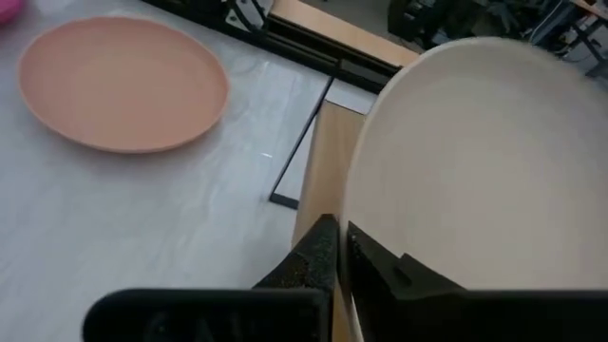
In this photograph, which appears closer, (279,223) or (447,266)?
(447,266)

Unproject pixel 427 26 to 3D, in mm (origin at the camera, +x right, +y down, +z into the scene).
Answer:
(943, -1131, 2361)

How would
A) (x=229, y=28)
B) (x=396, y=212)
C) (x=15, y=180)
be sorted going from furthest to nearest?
(x=229, y=28) → (x=15, y=180) → (x=396, y=212)

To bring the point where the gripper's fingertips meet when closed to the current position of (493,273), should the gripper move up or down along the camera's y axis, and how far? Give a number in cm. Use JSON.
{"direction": "down", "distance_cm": 2.9}

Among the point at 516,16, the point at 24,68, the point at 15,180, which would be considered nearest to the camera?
the point at 15,180

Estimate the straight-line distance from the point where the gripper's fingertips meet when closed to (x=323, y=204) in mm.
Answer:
53

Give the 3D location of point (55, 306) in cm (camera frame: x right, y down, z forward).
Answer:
(-17.7, 9.5, 21.7)

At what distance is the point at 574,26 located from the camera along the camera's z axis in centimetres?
277.1

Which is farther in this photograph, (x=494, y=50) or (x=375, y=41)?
(x=375, y=41)

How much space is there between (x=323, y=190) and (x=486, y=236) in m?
0.082

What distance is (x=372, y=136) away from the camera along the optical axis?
12.5 cm

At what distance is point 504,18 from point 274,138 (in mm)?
3458

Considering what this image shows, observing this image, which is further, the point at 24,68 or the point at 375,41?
the point at 375,41

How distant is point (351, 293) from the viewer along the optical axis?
90 millimetres

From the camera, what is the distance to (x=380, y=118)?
0.125 metres

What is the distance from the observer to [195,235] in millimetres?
276

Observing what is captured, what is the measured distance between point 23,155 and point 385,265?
325 millimetres

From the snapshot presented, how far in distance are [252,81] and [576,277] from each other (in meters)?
0.366

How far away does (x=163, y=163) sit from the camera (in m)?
0.302

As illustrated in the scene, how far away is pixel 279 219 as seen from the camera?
31.2 centimetres

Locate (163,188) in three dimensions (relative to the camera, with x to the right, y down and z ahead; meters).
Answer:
(-0.133, 0.015, 0.289)

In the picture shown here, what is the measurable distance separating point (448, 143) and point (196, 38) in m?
0.381

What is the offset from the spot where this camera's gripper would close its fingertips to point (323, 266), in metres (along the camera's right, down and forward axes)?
(-0.006, 0.002, -0.041)

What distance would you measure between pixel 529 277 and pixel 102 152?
0.337 meters

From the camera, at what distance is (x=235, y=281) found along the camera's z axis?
26.7cm

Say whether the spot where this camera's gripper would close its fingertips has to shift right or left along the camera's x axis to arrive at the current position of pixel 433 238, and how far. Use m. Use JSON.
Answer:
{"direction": "right", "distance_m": 0.047}

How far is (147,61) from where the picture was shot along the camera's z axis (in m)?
0.360
